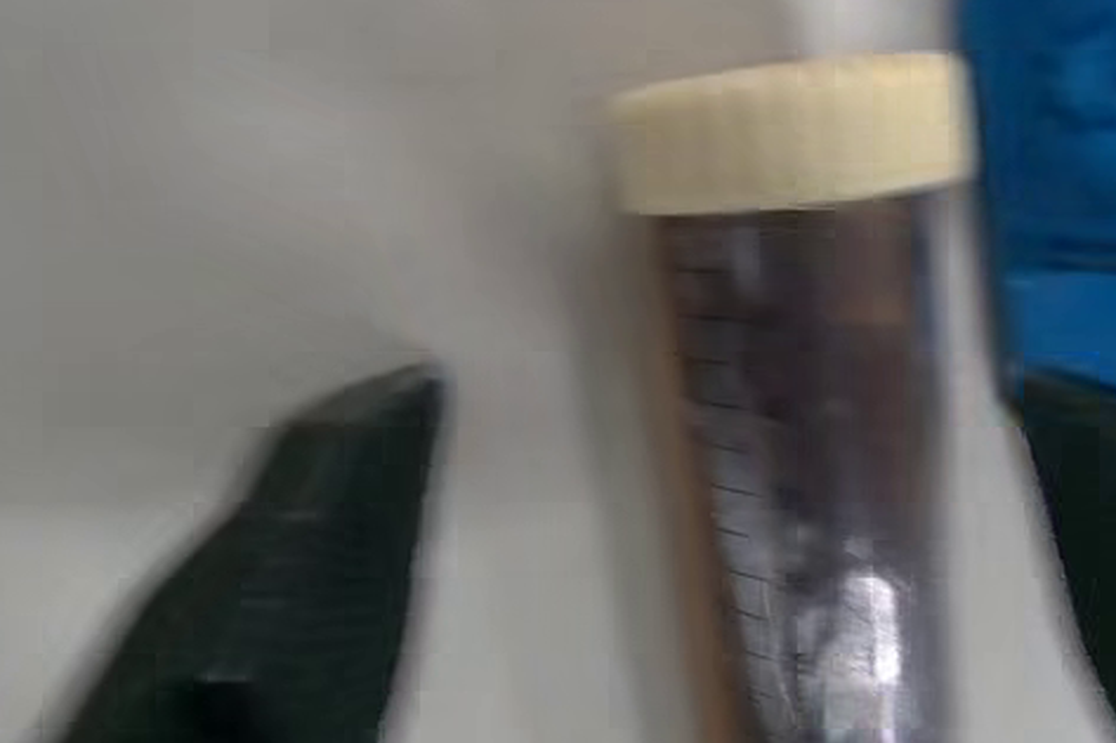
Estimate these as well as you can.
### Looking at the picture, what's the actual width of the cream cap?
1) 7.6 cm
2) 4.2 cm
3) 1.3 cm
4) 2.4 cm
3

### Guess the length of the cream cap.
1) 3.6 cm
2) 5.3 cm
1

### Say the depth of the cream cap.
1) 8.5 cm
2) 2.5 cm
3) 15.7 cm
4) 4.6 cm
1

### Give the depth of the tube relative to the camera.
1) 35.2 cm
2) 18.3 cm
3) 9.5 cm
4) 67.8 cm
3

